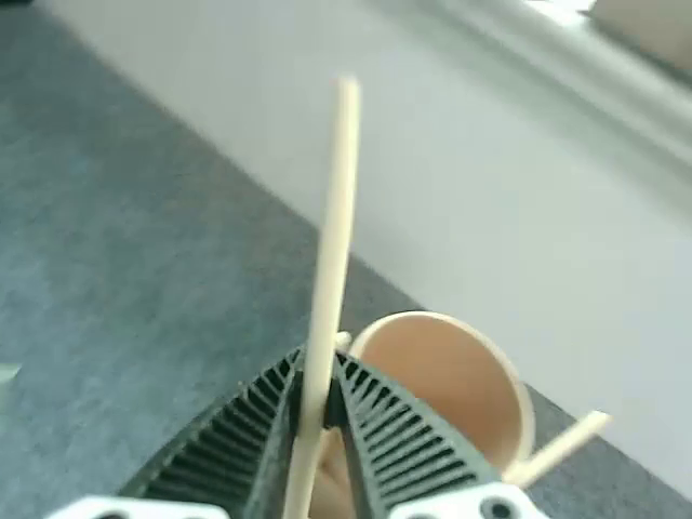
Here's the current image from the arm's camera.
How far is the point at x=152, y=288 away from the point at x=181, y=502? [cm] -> 37.6 cm
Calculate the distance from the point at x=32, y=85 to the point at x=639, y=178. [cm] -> 63.1 cm
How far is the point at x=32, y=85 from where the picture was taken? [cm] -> 56.3 cm
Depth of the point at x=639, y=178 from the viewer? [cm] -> 34.1 cm
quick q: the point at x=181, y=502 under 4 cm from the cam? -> no
